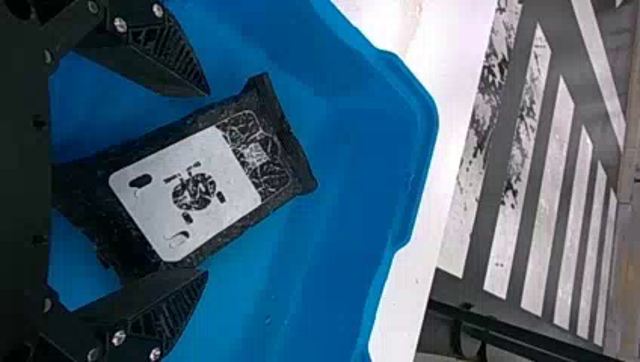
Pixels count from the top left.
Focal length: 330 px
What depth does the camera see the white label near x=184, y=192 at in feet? 0.6
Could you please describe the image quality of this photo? The image is rather soft and low in detail, with bright, washed-out areas outside the blue container.
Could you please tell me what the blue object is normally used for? Holding or carrying items
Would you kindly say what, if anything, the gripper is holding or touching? The gripper's open fingers are on either side of a black packet, but it doesn't appear to be gripped.
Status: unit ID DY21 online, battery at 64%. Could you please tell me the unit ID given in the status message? DY21
